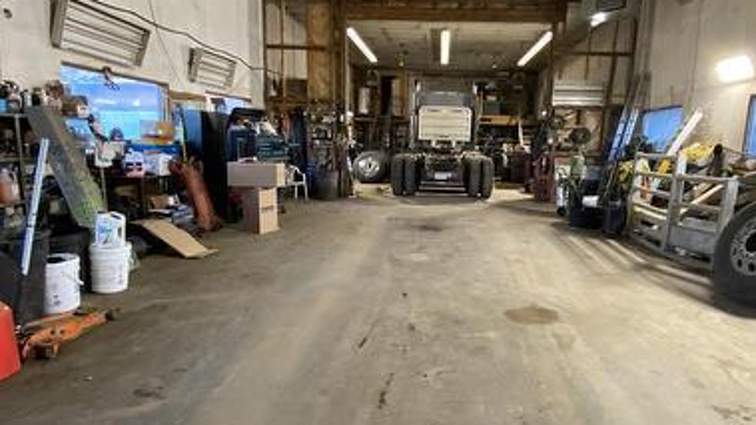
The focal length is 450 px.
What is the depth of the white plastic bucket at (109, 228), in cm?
324.5
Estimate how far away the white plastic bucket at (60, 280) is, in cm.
274.2
